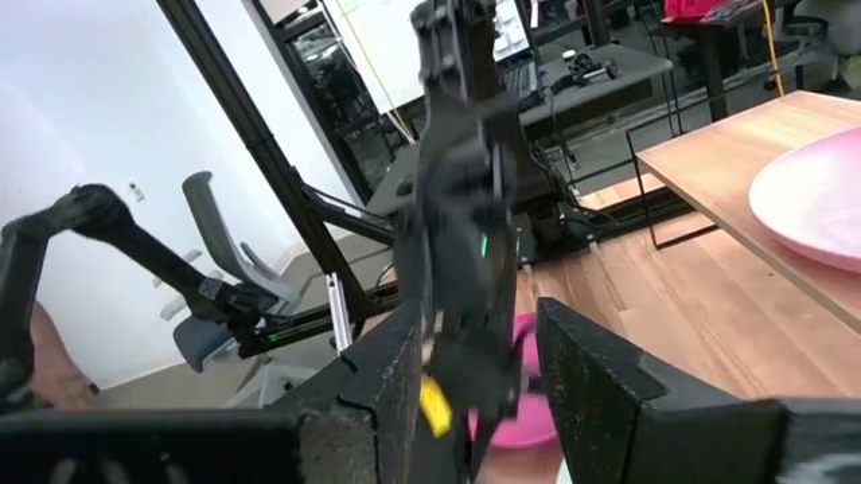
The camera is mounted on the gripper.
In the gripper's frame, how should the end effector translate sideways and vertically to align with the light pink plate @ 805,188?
Move the gripper 26.8 cm right and 2.2 cm down.
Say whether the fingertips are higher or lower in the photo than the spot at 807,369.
The fingertips are higher in the photo.
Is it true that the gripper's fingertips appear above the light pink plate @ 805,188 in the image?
No.
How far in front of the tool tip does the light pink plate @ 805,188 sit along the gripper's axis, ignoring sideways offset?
I'd say 22.7 cm.
